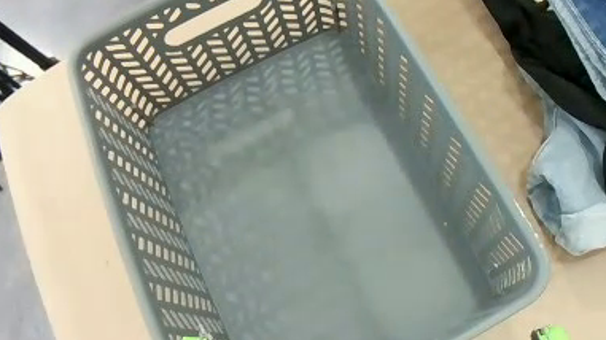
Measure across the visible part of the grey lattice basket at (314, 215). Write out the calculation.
Physical size ≈ 22.1 cm
Edge pixels: (131, 275), (443, 94)
Apparent size = √((443 − 131)² + (275 − 94)²) = 361 px
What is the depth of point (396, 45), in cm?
38.0
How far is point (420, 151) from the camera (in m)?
0.45
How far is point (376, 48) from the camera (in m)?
0.43
